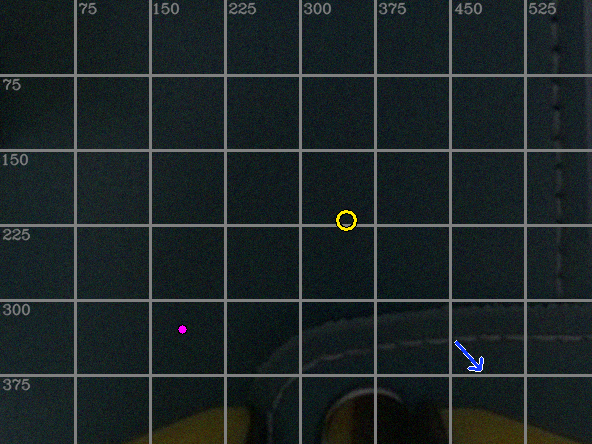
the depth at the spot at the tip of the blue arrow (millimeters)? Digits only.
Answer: 91
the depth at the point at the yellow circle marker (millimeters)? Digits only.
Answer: 88
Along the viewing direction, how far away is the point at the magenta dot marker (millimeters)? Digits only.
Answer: 93
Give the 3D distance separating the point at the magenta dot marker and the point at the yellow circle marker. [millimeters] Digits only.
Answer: 21
